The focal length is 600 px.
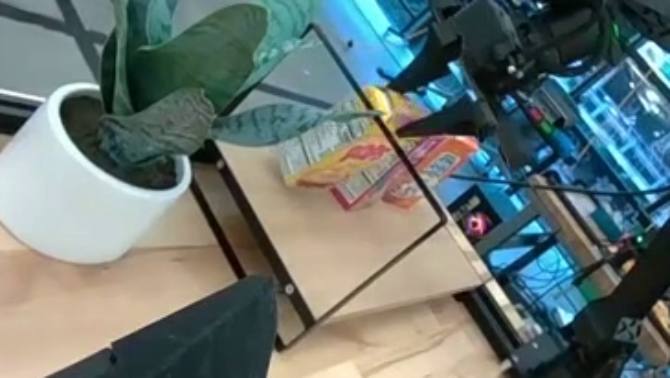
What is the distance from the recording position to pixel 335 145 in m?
0.53

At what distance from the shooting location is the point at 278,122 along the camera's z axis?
14.60 inches

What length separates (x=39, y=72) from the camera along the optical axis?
184.6 cm

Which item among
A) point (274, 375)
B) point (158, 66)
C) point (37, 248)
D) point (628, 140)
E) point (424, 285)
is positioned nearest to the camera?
point (158, 66)

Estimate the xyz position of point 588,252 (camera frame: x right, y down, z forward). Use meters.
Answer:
(0.813, 0.204, 1.817)

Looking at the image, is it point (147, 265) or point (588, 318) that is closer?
point (147, 265)

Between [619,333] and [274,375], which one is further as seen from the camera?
[619,333]

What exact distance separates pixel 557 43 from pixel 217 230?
13.15 inches

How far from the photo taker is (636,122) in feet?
10.21

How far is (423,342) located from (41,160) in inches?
17.58

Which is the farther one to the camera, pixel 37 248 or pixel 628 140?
pixel 628 140

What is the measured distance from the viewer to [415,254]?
0.70 metres

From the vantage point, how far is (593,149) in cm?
320.9

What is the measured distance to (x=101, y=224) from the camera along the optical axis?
0.39 m

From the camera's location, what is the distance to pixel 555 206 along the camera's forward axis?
1870mm

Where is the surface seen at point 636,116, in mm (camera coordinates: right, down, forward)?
(1669, -405, 3108)

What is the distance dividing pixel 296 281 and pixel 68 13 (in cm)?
201.1

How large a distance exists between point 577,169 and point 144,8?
3.27 metres

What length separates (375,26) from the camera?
360.6cm

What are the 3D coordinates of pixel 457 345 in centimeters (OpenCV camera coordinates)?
(15.3, 19.5, 72.5)

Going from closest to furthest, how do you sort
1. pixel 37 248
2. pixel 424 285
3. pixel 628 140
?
1. pixel 37 248
2. pixel 424 285
3. pixel 628 140

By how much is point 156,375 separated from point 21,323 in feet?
1.07

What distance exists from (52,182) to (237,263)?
18.5cm
